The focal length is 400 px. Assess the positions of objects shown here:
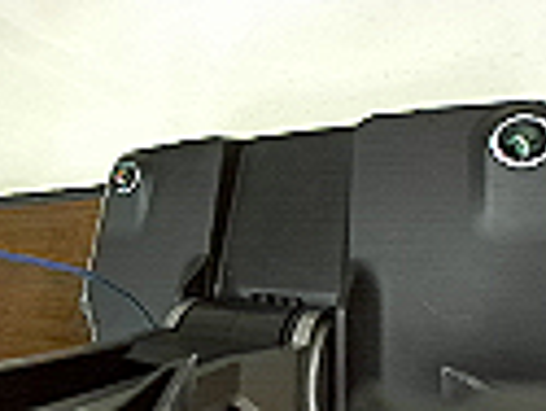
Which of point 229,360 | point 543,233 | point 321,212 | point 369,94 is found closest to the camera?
point 229,360

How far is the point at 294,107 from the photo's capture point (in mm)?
843

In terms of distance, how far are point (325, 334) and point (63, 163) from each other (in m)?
1.027

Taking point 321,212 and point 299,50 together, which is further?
point 299,50

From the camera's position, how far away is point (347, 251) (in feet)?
1.489

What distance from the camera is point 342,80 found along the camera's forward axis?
0.809 m

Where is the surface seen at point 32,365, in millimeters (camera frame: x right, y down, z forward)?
(-150, 100, 243)

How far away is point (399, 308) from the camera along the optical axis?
413mm

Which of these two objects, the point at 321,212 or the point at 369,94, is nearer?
the point at 321,212

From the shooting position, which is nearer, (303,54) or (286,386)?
(286,386)

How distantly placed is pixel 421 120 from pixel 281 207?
0.681 feet

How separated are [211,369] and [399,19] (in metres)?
0.758

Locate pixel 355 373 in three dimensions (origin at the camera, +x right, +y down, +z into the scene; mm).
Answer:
(85, 173, 407)

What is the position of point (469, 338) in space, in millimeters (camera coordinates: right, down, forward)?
(191, 130, 388)

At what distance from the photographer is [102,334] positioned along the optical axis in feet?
1.883

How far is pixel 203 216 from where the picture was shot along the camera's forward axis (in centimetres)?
55.3

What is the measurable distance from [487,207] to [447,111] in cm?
11.7

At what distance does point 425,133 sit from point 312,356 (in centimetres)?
27.5

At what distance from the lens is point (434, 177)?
43.5 centimetres

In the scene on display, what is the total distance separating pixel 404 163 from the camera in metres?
0.452

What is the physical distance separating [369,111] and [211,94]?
37.9 centimetres

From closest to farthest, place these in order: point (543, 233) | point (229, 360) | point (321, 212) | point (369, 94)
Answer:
point (229, 360)
point (543, 233)
point (321, 212)
point (369, 94)

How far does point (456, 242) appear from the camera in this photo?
1.352ft
